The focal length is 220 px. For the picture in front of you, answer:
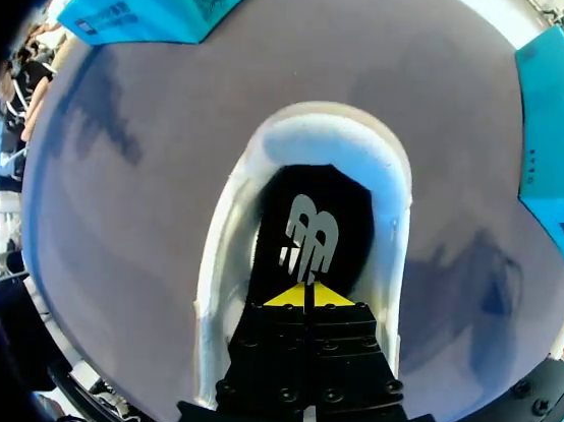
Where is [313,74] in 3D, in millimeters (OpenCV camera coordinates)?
(23, -118, 157)

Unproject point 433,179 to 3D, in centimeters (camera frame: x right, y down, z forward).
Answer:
(12.9, -2.7, 15.0)

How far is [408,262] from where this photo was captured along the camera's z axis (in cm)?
15.5

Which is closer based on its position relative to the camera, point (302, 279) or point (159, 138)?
point (302, 279)

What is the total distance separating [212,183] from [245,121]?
5.8 cm

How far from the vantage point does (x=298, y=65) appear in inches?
6.23

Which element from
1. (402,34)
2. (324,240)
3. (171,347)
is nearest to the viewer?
(324,240)

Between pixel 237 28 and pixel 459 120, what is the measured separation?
0.817 feet

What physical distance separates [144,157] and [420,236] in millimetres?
267

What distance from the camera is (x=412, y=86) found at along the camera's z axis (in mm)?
148

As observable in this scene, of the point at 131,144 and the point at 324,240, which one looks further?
the point at 131,144

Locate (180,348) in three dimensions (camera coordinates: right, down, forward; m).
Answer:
(-0.117, 0.150, 0.182)

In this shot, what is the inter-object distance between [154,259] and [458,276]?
0.975 feet

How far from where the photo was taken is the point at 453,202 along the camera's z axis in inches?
5.84

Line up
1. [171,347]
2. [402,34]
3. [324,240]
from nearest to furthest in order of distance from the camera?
[324,240]
[402,34]
[171,347]

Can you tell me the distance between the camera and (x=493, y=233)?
14.3 centimetres

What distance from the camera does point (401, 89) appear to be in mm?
149

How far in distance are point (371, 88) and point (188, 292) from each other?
24.5 centimetres

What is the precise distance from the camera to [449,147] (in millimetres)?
146

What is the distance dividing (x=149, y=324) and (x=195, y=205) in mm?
158

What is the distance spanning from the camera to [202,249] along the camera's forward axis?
17.3 centimetres

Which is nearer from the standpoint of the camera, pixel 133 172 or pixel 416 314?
pixel 416 314

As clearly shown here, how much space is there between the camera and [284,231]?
0.12 m
